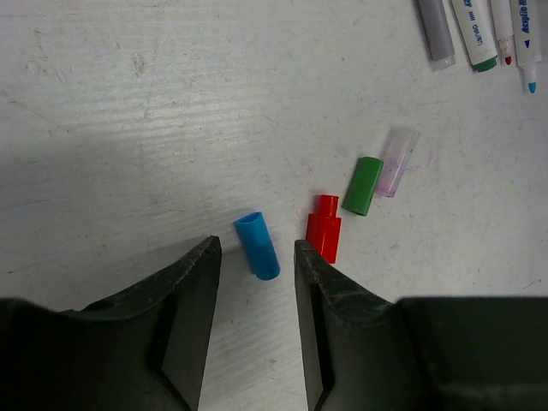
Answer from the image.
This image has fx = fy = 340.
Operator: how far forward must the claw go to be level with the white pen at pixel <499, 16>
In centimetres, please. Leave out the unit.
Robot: 15.0
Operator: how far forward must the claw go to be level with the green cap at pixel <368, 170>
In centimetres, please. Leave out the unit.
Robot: 4.5
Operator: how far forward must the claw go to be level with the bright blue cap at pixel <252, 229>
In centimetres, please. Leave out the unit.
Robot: 0.6
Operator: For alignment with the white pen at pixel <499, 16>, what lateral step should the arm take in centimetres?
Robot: 15.3 right
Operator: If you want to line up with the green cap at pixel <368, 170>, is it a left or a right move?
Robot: right
